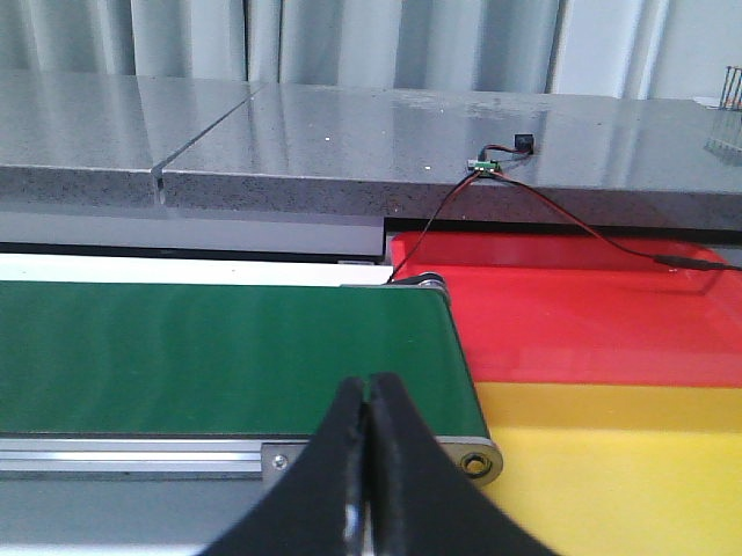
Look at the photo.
If this photo were printed as a transparency, would the red tray near (550, 307) appear on the right or left when viewed face-down? left
If the camera swivels sideways, in which direction, right or left, does the yellow tray near (619, 469) get centred before it is lost? right
